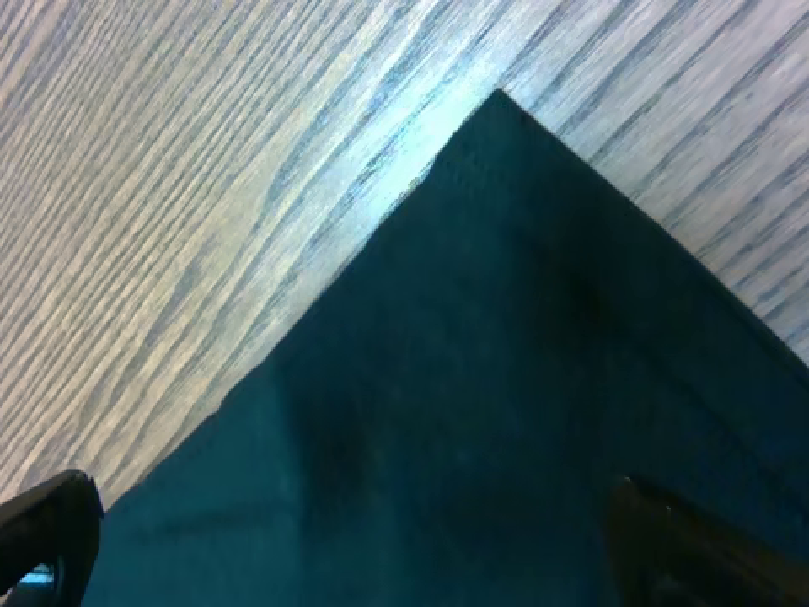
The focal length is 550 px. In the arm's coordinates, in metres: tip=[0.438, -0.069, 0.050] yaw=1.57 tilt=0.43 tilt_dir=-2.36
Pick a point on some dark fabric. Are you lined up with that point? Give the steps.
Dark fabric: pixel (525, 359)
Spot straight below the gripper: (415, 404)
Offset right in the picture: about 0.028 m
Offset up in the picture: about 0.014 m
Picture right, in the arm's axes = (cos(yaw), sin(yaw)) = (cos(1.57), sin(1.57)) = (0.001, 1.000)
Picture up, in the arm's axes = (-sin(yaw), cos(yaw)) = (-1.000, 0.001)
Move = offset right * picture right + offset up * picture up = 0.028 * (0.001, 1.000) + 0.014 * (-1.000, 0.001) = (-0.014, 0.028) m
Goal = tip + move = (0.438, -0.069) + (-0.014, 0.028) = (0.424, -0.041) m
Length of the move = sqrt((-0.014)^2 + 0.028^2) = 0.031 m
Lined up (within 0.02 m)? 0.031 >= 0.02, so no
